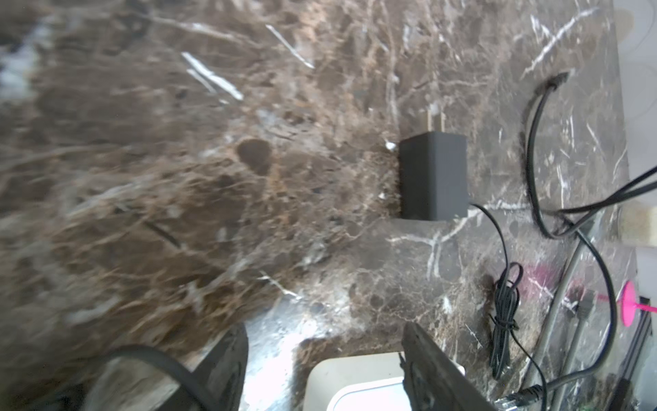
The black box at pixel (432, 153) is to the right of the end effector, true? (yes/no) Yes
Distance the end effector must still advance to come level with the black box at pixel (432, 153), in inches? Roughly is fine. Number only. 3
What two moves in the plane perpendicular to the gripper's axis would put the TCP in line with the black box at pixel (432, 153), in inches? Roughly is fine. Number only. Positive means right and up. 3, 2
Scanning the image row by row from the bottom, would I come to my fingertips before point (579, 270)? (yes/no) Yes
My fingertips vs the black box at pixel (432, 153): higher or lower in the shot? Lower
